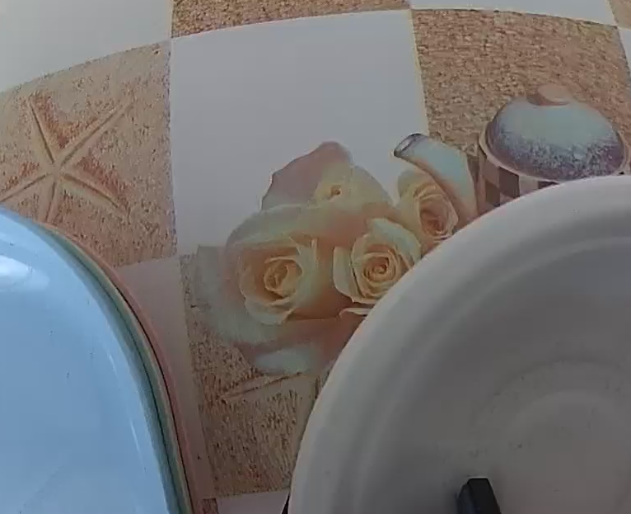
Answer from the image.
Prompt: The table located at (285, 79) is how far from the camera, in inches?
Response: about 5.6 inches

Prompt: What distance is the white round plate located at (566, 343) from the camera at, in inches?
Response: about 4.9 inches

Prompt: How far are the white round plate located at (566, 343) and the table located at (285, 79) from each other, in inches?
Response: about 4.2 inches

Prompt: When you look at this picture and think about how far things are from the camera, which would you say is nearer, the spot at (116, 227) or the spot at (440, 330)?
Response: the spot at (440, 330)

Prompt: Between the spot at (77, 398) and the spot at (274, 436), how far is it, in inches?
Response: about 2.2 inches

